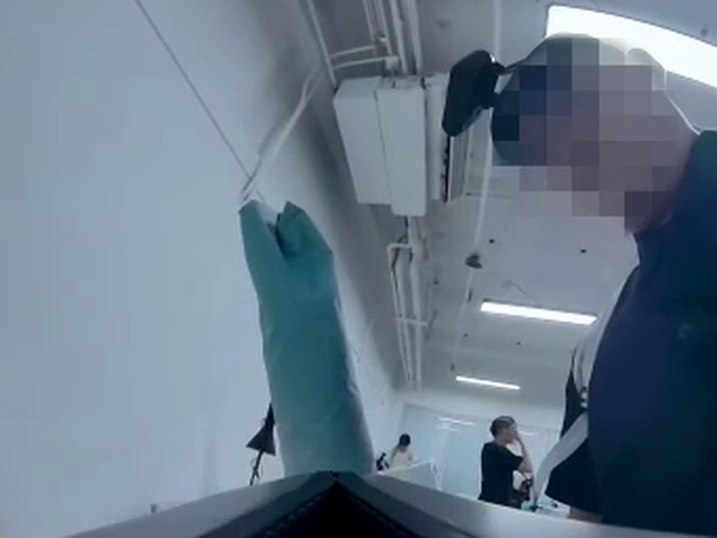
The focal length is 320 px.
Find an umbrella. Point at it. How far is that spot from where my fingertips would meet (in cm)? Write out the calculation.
Where the fingertips would meet: at (354, 458), depth ≈ 11.0 cm
Umbrella: at (303, 354), depth ≈ 21.7 cm
Ahead = object depth − fingertip depth = 21.7 − 11.0 = 10.7 cm
Right of the fingertips ≈ -2.8 cm
Down from the fingertips ≈ -2.4 cm
Distance = √(ahead² + right² + down²) = √(10.7² + (-2.8)² + (-2.4)²) = 11.3 cm
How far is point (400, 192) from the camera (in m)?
2.08
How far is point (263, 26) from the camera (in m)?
1.20
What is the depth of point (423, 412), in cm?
669.4
